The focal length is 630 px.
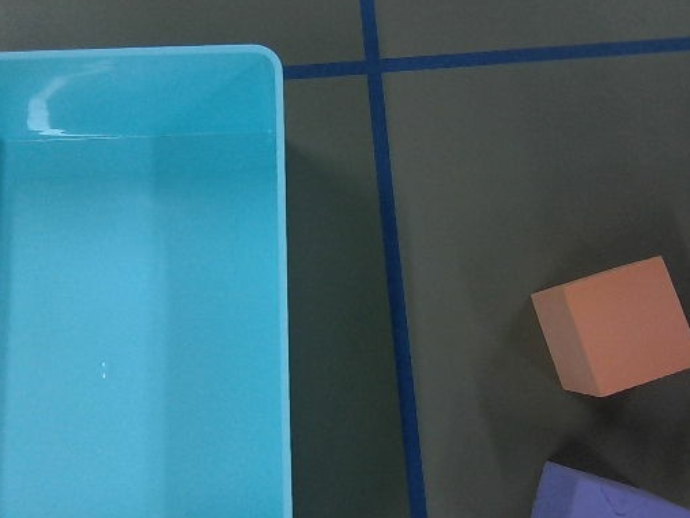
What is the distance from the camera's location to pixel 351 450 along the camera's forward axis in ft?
1.283

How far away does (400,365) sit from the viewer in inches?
15.69

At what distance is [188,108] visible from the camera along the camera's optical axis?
0.383m

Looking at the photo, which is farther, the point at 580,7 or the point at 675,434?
the point at 580,7

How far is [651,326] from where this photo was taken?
34.5cm

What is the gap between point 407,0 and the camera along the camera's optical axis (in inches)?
17.10

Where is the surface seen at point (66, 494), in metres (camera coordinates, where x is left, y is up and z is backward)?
(0.166, -0.140, -0.382)

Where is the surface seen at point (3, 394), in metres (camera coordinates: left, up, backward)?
(0.208, -0.083, -0.391)

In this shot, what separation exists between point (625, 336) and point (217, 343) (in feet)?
0.784

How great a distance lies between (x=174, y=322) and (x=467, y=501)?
0.690 ft

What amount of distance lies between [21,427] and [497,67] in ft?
1.255

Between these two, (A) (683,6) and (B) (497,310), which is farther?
(A) (683,6)

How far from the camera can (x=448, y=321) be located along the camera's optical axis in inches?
15.85

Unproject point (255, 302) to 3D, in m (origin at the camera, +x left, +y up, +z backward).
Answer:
(0.057, -0.027, -0.400)

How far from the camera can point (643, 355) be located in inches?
13.52

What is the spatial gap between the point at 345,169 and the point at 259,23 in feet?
0.390

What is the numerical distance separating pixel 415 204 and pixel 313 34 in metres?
0.138

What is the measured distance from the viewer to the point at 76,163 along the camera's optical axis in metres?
0.412

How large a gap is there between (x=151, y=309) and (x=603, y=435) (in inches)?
11.51

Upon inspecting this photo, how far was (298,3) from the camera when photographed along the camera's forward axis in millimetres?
433

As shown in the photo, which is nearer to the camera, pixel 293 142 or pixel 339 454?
pixel 339 454
